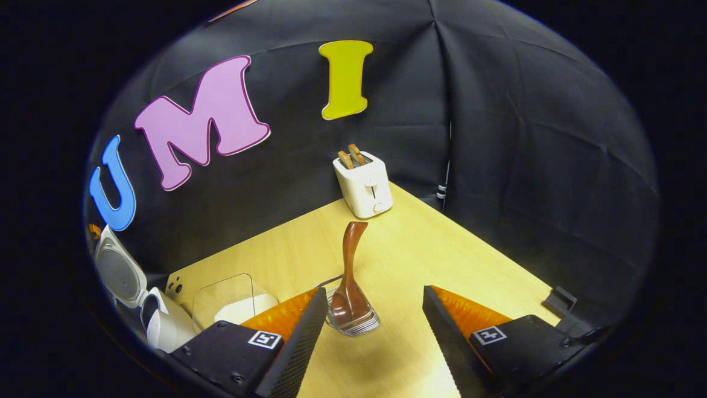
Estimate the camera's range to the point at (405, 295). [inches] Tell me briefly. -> Somewhere near 13.0 inches.
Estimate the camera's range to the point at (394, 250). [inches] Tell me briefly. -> Somewhere near 17.8 inches.
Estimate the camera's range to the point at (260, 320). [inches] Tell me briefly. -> Somewhere near 3.3 inches.
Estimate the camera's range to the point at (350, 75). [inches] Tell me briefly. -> Somewhere near 18.4 inches.
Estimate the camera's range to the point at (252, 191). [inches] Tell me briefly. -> Somewhere near 21.7 inches.
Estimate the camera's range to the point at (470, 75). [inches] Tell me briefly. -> Somewhere near 16.9 inches.
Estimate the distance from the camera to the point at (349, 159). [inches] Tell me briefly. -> Around 22.5 inches.
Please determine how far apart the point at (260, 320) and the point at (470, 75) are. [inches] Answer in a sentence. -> My estimate is 30.9 inches.
